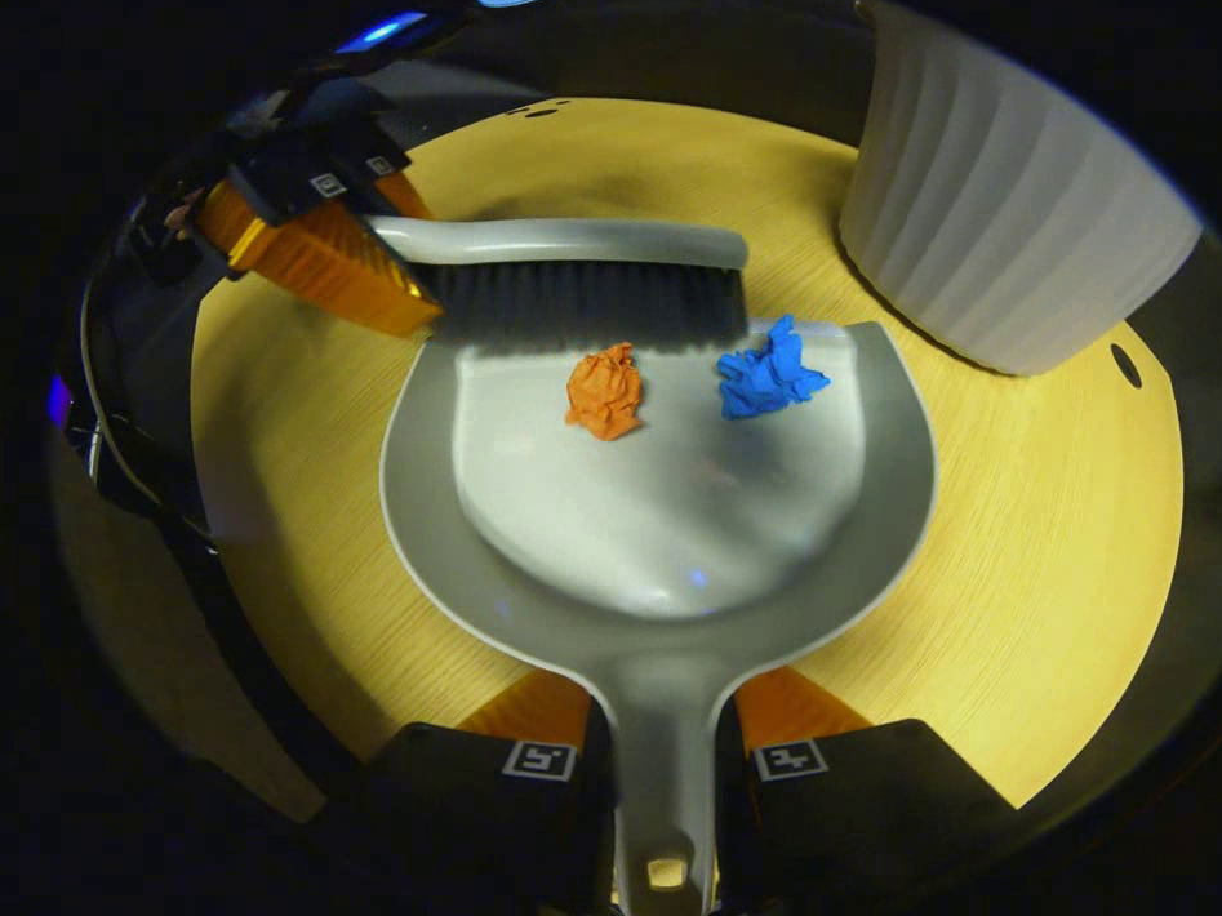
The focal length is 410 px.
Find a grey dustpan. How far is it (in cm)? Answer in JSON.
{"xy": [660, 503], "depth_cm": 17.9}
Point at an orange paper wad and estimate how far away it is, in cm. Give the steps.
Position in the image: (607, 390)
Endpoints: (567, 389), (641, 392)
Size in the image = √((641 − 567)² + (392 − 389)²) = 74 px
True size ≈ 3.4 cm
Depth = focal length × true size ÷ size in the image = 410 × 3.4 ÷ 74 = 18.8 cm
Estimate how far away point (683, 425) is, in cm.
18.8
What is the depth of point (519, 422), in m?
0.188
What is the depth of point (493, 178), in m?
0.258
